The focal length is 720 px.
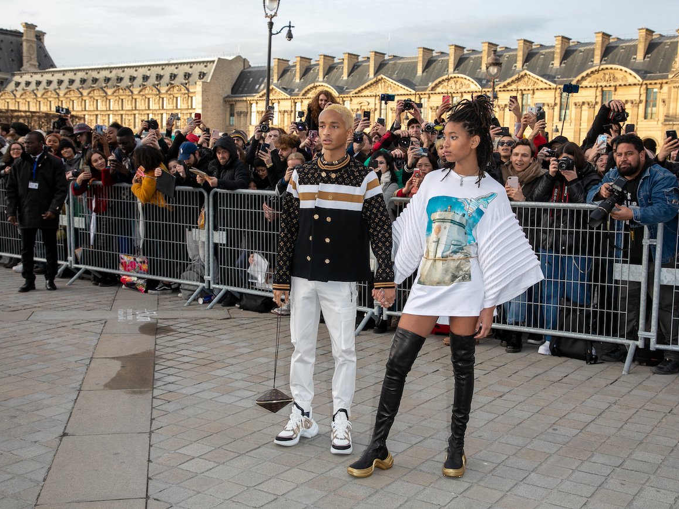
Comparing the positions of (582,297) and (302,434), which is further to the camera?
(582,297)

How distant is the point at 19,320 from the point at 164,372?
9.67ft

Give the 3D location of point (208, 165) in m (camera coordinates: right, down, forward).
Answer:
(-1.78, -1.21, 9.84)

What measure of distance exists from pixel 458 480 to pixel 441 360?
2816 mm

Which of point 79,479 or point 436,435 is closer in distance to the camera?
point 79,479

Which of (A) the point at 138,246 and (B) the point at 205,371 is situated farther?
(A) the point at 138,246

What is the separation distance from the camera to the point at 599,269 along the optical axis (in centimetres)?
701

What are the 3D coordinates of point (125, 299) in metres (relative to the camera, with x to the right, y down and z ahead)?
(-2.92, 0.61, 9.88)

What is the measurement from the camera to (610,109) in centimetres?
850

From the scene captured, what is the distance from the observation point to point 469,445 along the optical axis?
15.7 feet

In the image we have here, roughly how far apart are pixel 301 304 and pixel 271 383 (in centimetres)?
156

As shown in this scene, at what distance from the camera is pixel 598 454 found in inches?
182

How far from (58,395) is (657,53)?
272 ft

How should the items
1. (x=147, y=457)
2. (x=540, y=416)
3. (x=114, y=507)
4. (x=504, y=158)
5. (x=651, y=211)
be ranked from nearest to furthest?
(x=114, y=507), (x=147, y=457), (x=540, y=416), (x=651, y=211), (x=504, y=158)

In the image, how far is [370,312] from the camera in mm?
8190

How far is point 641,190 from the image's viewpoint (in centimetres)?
667

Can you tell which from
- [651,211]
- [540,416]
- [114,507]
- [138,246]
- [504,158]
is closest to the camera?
[114,507]

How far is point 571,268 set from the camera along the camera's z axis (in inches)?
282

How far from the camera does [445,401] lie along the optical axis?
18.6ft

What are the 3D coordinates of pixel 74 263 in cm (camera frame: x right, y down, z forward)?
(-413, 15, 1134)

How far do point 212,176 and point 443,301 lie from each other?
5.89 metres

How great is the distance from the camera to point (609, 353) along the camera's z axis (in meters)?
7.12

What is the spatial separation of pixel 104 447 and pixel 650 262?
16.8 feet
